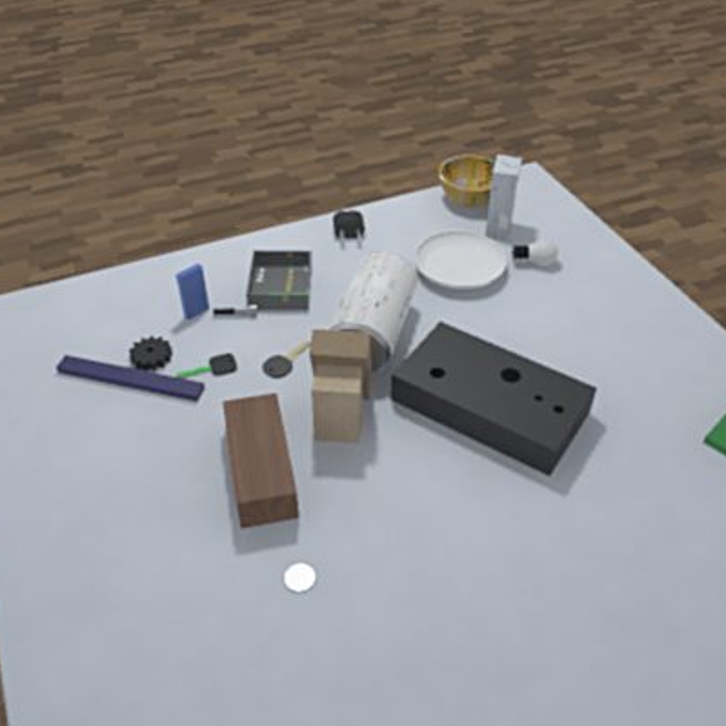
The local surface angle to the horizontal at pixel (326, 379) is 0°.
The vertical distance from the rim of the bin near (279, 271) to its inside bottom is 2.0 centimeters.
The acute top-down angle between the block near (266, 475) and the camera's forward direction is 13°.
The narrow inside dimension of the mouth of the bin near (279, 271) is 6.2 centimeters.
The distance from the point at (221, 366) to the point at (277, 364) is 5.5 centimeters.
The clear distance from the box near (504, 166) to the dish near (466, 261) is 1.9 centimeters.
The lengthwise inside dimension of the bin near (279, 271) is 7.5 centimeters.
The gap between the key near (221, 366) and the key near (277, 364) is 2.5 centimeters.
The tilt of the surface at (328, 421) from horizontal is 90°.
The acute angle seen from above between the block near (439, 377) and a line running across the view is 34°.
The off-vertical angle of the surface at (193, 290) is 0°.
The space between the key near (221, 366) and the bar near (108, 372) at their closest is 0.6 centimeters.
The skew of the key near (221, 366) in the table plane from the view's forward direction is 70°.
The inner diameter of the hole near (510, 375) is 2.0 centimeters.
